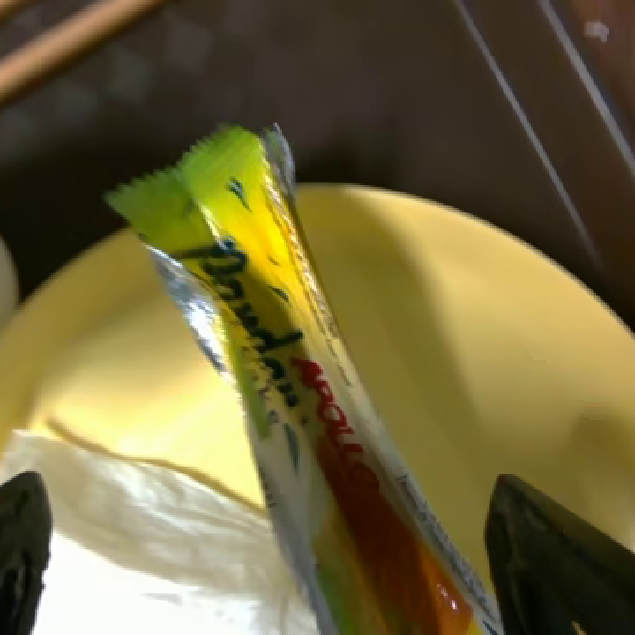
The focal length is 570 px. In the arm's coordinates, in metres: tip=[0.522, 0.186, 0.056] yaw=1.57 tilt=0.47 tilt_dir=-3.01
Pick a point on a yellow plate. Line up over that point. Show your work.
Yellow plate: pixel (514, 353)
Where the gripper would land: (264, 506)
Error right in the image ≈ 0.059 m
Error up in the image ≈ 0.028 m
Image right, in the arm's axes = (cos(yaw), sin(yaw)) = (cos(1.57), sin(1.57)) = (0.001, 1.000)
Image up, in the arm's axes = (-sin(yaw), cos(yaw)) = (-1.000, 0.001)
Move = error right × image right + error up × image up = 0.059 × (0.001, 1.000) + 0.028 × (-1.000, 0.001) = (-0.028, 0.059) m
New position = tip + move = (0.522, 0.186) + (-0.028, 0.059) = (0.494, 0.245) m
Length of the move = √((-0.028)² + 0.059²) = 0.065 m
Lined up already (within 0.02 m)? 0.065 ≥ 0.02, so no
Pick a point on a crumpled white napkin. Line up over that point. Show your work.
Crumpled white napkin: pixel (134, 519)
Where the gripper would land: (264, 506)
Error right in the image ≈ -0.037 m
Error up in the image ≈ -0.017 m
Image right, in the arm's axes = (cos(yaw), sin(yaw)) = (cos(1.57), sin(1.57)) = (0.001, 1.000)
Image up, in the arm's axes = (-sin(yaw), cos(yaw)) = (-1.000, 0.001)
Move = error right × image right + error up × image up = -0.037 × (0.001, 1.000) + (-0.017) × (-1.000, 0.001) = (0.017, -0.037) m
New position = tip + move = (0.522, 0.186) + (0.017, -0.037) = (0.539, 0.149) m
Length of the move = √(0.017² + (-0.037)²) = 0.041 m
Lined up already (within 0.02 m)? 0.041 ≥ 0.02, so no
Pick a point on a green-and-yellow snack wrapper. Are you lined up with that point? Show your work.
Green-and-yellow snack wrapper: pixel (293, 406)
Where the gripper would land: (264, 506)
Error right in the image ≈ 0.005 m
Error up in the image ≈ 0.018 m
Image right, in the arm's axes = (cos(yaw), sin(yaw)) = (cos(1.57), sin(1.57)) = (0.001, 1.000)
Image up, in the arm's axes = (-sin(yaw), cos(yaw)) = (-1.000, 0.001)
Move = error right × image right + error up × image up = 0.005 × (0.001, 1.000) + 0.018 × (-1.000, 0.001) = (-0.018, 0.005) m
New position = tip + move = (0.522, 0.186) + (-0.018, 0.005) = (0.504, 0.191) m
Length of the move = √((-0.018)² + 0.005²) = 0.019 m
Lined up (within 0.02 m)? 0.019 < 0.02, so yes
